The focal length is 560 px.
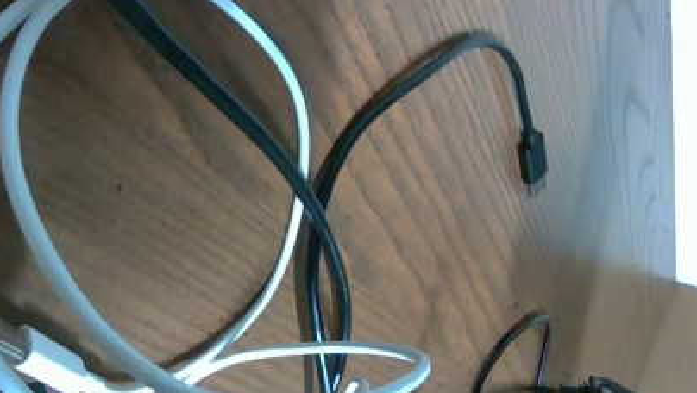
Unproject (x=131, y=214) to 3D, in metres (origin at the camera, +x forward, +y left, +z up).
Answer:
(0.128, 0.051, -0.004)

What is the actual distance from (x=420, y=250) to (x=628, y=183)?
1.194ft

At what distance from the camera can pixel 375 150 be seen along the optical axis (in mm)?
201

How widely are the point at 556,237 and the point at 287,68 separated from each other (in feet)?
0.98

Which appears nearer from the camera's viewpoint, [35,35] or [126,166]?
[35,35]

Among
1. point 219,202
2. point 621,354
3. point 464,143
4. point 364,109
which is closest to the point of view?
point 219,202

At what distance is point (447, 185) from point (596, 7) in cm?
17.6

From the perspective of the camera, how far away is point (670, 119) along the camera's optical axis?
0.61 m

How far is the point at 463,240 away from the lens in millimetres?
278

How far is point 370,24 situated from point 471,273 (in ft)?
0.52

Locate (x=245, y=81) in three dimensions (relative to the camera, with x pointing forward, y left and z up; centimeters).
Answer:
(14.7, 2.7, 3.0)

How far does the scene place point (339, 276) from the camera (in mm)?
186

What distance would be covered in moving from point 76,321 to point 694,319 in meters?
1.09

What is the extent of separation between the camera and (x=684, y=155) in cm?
66.8

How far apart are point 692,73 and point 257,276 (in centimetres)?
53.4

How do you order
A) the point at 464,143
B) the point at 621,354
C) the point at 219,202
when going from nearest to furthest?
the point at 219,202
the point at 464,143
the point at 621,354

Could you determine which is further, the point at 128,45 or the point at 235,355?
the point at 235,355

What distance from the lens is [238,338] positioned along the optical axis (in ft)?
0.55

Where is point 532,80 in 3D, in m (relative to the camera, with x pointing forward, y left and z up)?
(0.298, -0.094, 0.060)

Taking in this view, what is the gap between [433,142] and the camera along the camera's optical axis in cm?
23.2

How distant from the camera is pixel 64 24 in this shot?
0.350 feet

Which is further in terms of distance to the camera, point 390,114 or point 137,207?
point 390,114

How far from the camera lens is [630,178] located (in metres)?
0.53
